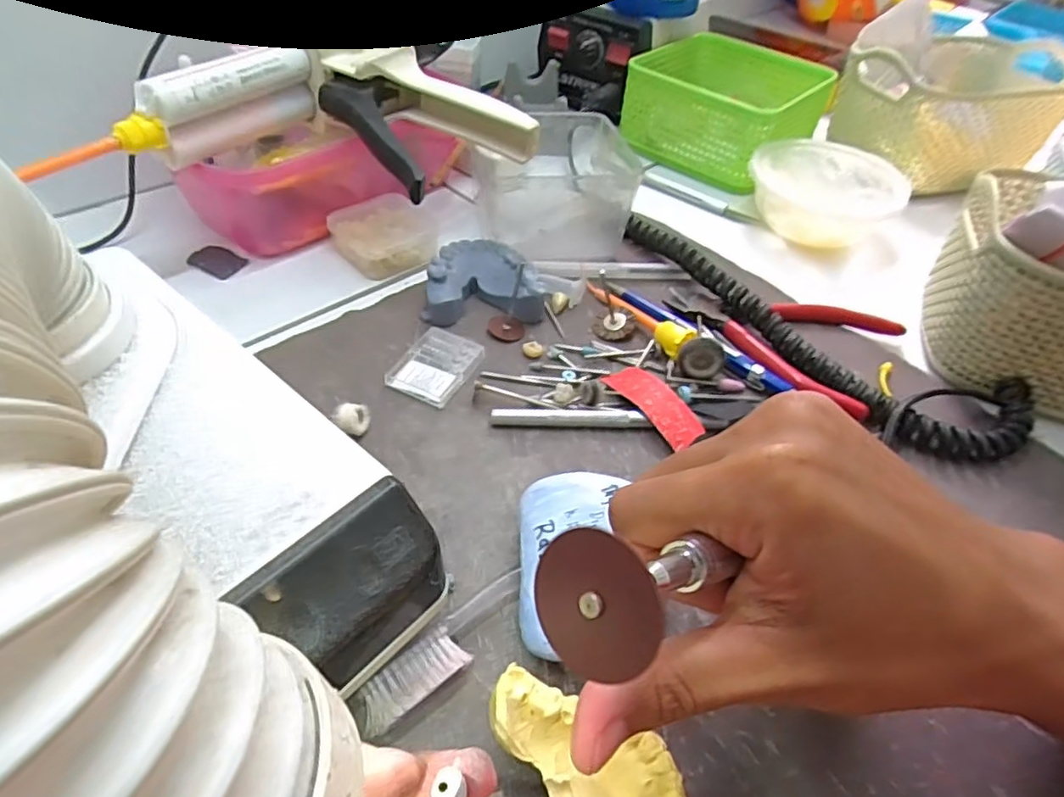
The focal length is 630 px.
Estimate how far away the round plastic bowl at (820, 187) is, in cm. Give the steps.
Opposite edges: (749, 164), (911, 196)
True span ≈ 11.8 cm
Span in pixels = √((911 − 749)² + (196 − 164)²) = 165 px
Distance = focal length × true span ÷ span in pixels = 630 × 11.8 ÷ 165 = 45.1 cm
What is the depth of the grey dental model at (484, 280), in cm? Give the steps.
Opposite edges: (425, 290), (544, 291)
True span ≈ 6.9 cm
Span in pixels = √((544 − 425)² + (291 − 290)²) = 119 px
Distance = focal length × true span ÷ span in pixels = 630 × 6.9 ÷ 119 = 36.5 cm
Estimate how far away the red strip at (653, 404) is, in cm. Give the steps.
Opposite edges: (621, 370), (695, 442)
True span ≈ 5.1 cm
Span in pixels = √((695 − 621)² + (442 − 370)²) = 103 px
Distance = focal length × true span ÷ span in pixels = 630 × 5.1 ÷ 103 = 31.2 cm
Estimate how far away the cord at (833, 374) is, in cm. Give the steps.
Opposite edges: (625, 236), (1033, 410)
True span ≈ 25.1 cm
Span in pixels = √((1033 − 625)² + (410 − 236)²) = 444 px
Distance = focal length × true span ÷ span in pixels = 630 × 25.1 ÷ 444 = 35.6 cm
